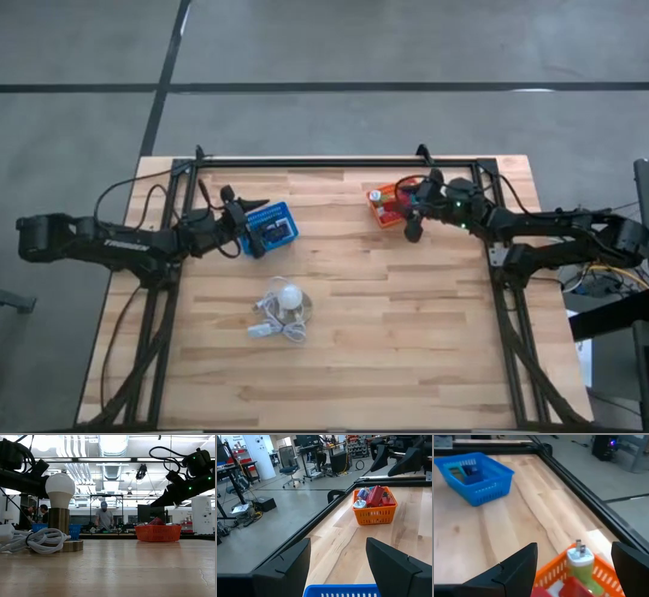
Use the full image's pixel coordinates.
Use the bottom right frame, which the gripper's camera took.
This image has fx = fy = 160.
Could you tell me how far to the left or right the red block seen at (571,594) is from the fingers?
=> left: 0.3 cm
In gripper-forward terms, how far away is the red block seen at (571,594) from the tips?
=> 3.3 cm
